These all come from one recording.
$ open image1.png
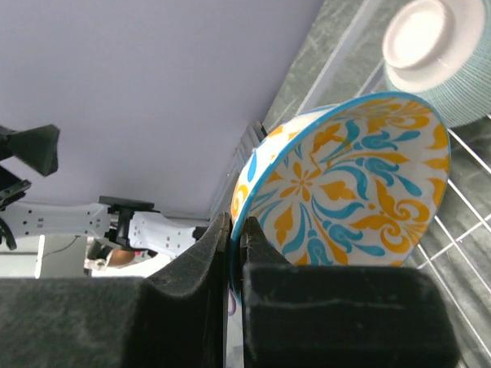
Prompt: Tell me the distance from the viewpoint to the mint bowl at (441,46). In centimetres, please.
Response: 20.8

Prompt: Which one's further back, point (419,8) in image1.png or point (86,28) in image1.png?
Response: point (86,28) in image1.png

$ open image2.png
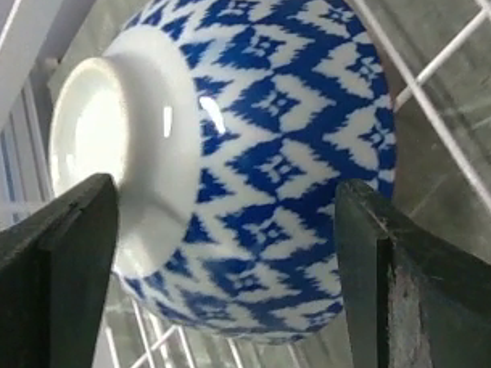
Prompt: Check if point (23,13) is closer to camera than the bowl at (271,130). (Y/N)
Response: N

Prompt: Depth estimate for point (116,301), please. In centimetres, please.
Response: 36.9

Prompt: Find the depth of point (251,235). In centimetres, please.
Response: 15.4

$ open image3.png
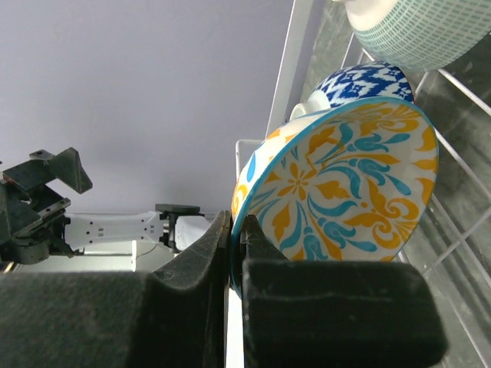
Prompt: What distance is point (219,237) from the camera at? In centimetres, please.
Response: 10.6

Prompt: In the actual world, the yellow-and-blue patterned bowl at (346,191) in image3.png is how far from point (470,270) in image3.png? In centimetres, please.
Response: 9.6

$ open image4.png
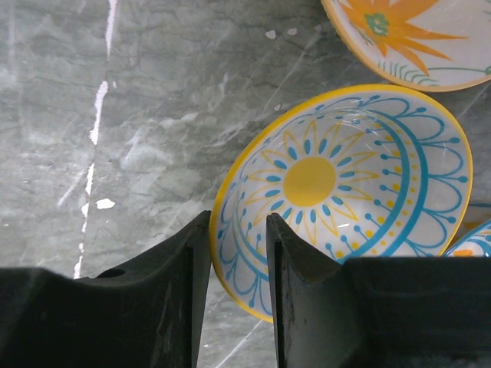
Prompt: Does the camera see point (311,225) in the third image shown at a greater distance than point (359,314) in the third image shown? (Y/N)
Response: Y

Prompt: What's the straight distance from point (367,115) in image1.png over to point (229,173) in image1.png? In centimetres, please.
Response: 59.5

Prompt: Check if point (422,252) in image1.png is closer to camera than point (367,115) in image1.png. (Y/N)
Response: N

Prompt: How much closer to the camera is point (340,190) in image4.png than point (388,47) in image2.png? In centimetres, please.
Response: 4.4

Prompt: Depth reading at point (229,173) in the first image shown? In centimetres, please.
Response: 74.0

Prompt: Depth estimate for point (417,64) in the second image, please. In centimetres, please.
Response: 20.9

